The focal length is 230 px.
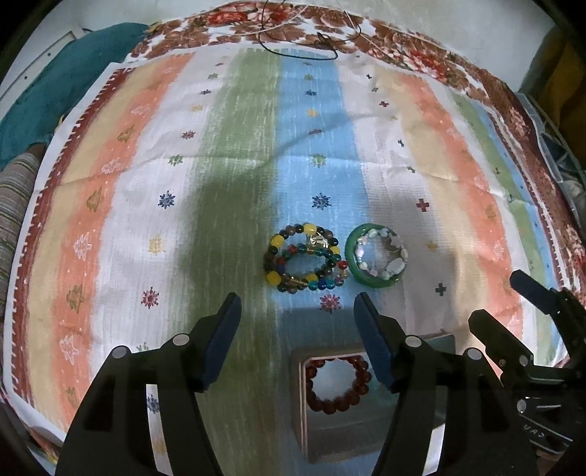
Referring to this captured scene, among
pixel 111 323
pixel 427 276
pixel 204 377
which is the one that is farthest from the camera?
pixel 427 276

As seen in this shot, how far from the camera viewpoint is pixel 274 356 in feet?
0.623

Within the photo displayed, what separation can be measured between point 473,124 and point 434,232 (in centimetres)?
46.1

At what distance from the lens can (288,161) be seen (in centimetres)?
27.3

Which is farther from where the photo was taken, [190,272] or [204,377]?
[190,272]

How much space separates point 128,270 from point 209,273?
3.96 inches

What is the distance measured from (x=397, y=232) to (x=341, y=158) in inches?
4.77

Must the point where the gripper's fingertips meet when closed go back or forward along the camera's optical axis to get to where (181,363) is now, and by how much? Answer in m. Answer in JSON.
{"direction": "back", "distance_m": 0.068}

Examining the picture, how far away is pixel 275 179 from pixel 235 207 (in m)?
0.060

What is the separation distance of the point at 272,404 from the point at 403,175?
32.4cm

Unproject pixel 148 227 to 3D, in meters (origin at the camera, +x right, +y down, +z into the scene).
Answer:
(-0.170, -0.016, 0.217)

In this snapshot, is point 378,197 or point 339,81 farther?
point 339,81

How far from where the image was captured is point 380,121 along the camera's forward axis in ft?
1.063

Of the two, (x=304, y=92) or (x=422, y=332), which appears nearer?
(x=422, y=332)

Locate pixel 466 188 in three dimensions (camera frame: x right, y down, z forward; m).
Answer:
(0.298, -0.093, 0.305)

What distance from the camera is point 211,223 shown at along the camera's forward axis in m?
0.232

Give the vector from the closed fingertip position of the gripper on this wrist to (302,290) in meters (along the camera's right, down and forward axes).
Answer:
(0.006, 0.014, 0.089)

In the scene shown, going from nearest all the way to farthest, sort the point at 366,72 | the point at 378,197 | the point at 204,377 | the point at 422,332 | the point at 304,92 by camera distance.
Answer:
the point at 204,377, the point at 422,332, the point at 378,197, the point at 304,92, the point at 366,72

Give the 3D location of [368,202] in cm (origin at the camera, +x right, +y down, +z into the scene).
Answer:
(8.8, -4.8, 26.5)

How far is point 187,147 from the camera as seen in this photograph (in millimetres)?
265

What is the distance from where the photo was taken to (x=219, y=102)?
30.5 centimetres

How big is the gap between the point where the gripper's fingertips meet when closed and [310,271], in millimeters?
99

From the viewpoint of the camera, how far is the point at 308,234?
243 millimetres

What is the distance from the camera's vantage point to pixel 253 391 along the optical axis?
172mm

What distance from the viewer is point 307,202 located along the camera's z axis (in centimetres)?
25.8

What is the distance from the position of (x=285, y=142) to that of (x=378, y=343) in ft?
0.902

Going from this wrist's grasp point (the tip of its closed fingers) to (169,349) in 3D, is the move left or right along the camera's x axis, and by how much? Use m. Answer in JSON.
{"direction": "left", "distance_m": 0.047}
